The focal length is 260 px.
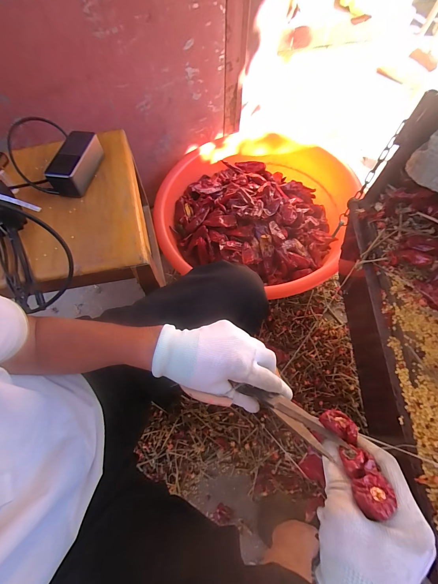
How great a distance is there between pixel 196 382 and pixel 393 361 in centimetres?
26.3

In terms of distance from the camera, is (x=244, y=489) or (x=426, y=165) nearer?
(x=426, y=165)

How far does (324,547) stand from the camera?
0.644ft

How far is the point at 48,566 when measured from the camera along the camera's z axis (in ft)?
0.840

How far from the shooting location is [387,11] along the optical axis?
1.020m

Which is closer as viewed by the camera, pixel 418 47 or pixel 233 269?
pixel 233 269

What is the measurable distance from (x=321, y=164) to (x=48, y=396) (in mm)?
951

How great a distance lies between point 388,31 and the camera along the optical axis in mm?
1124

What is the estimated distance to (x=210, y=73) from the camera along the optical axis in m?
0.723

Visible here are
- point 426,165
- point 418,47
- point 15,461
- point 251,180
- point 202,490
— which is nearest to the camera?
point 15,461

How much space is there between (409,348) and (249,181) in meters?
0.696

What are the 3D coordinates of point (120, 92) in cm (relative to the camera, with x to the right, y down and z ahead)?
(-24.6, -50.1, 66.0)

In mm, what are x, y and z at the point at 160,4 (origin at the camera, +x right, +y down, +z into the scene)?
(-124, -604, 554)

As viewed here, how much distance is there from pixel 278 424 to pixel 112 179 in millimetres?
667

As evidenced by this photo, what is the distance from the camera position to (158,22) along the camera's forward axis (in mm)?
580

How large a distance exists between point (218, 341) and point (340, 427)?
140mm

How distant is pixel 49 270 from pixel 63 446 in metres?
0.261

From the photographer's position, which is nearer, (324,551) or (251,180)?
(324,551)

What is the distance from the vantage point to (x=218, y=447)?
2.146ft

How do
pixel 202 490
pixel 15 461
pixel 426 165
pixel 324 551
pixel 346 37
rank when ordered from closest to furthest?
1. pixel 324 551
2. pixel 15 461
3. pixel 426 165
4. pixel 202 490
5. pixel 346 37

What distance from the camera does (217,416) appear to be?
2.168 feet

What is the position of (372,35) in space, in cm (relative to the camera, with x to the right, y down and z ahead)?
(64.0, -107.1, 109.7)

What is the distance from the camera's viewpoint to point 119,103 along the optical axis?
682mm
